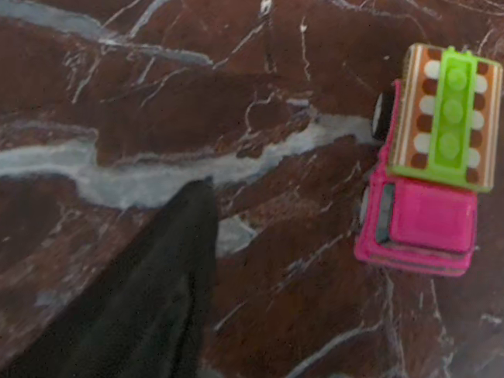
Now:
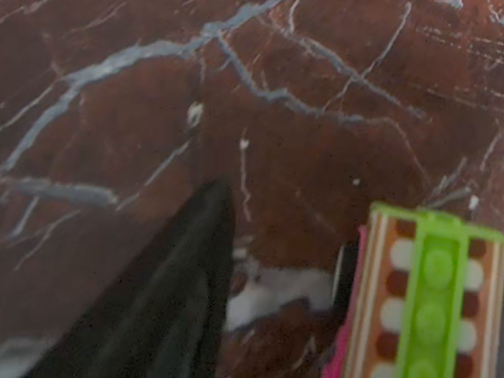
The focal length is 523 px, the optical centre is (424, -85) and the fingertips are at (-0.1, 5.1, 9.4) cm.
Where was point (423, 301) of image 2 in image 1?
[448, 98]
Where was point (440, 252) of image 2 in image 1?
[458, 70]
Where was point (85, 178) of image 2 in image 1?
[188, 46]
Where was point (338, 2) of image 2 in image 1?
out of view
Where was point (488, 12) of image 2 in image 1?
out of view
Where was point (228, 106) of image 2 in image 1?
[290, 1]
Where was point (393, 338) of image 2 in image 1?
[428, 118]
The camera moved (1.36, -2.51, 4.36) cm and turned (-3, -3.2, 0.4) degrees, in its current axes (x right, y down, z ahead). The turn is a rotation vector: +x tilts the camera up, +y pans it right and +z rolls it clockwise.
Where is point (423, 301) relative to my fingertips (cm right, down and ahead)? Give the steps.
In image 1: (448, 98)
Lens distortion: small
Without the rotation = (448, 98) rotated by (3, 3.2, -0.4) degrees = (478, 68)
Disparity in y = 68 - 301 = -233 px
Pixels from centre = 68 - (-85) = 153 px
Depth = (focal length * move down - pixels from centre * move ahead) / disparity = (523 * (-2.51) - 153 * 4.36) / (-233) = (-1312.73 - 667.08) / (-233) = -1979.81 / (-233) = 8.5 cm
Right of the camera: about 0.0 cm
Down from the camera: about 5.9 cm
From the fingertips = (right, down, depth) - fingertips = (0.0, 5.9, 8.5) - (-0.1, 5.1, 9.4) = (0.1, 0.8, -0.9) cm
Is that point where the fingertips would close? yes
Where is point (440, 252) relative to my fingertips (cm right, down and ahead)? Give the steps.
In image 1: (458, 70)
Lens distortion: small
Without the rotation = (458, 70) rotated by (3, 3.2, -0.4) degrees = (488, 41)
Disparity in y = 41 - 252 = -211 px
Pixels from centre = 41 - (-85) = 126 px
Depth = (focal length * move down - pixels from centre * move ahead) / disparity = (523 * (-2.51) - 126 * 4.36) / (-211) = (-1312.73 - 549.36) / (-211) = -1862.09 / (-211) = 8.8 cm
Right of the camera: about 0.3 cm
Down from the camera: about 5.3 cm
From the fingertips = (right, down, depth) - fingertips = (0.3, 5.3, 8.8) - (-0.1, 5.1, 9.4) = (0.4, 0.2, -0.6) cm
Is that point where the fingertips would close? yes
